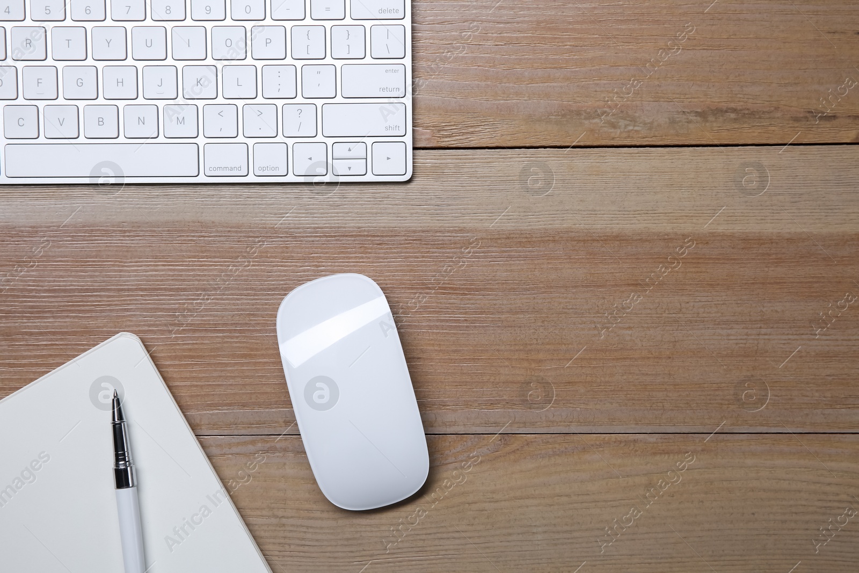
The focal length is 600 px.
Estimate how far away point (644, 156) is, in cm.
30.7
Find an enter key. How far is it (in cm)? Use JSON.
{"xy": [373, 80], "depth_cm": 29.2}
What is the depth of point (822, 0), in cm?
30.8
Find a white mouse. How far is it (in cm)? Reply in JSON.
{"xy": [351, 392], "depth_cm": 27.5}
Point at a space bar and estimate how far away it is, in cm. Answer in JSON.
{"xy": [101, 160], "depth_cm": 29.1}
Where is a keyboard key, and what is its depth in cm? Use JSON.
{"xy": [363, 120], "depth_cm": 29.2}
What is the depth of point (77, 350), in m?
0.300
